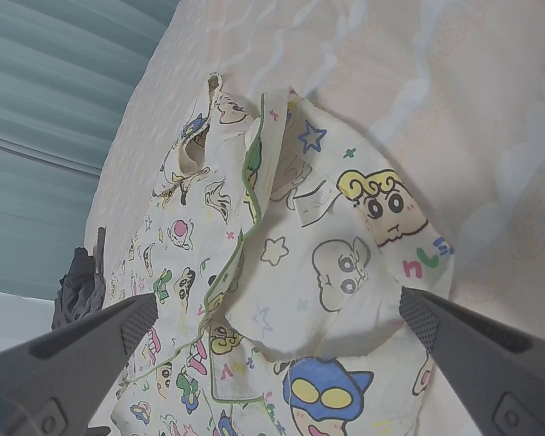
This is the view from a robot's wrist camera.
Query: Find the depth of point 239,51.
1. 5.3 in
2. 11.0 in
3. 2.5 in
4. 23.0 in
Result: 2
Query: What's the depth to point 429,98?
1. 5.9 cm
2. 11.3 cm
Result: 2
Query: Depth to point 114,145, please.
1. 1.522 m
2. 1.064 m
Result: 2
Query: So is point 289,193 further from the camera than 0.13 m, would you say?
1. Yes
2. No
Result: 1
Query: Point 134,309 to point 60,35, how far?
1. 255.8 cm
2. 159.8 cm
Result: 2
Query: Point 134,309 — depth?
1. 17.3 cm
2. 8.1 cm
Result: 2
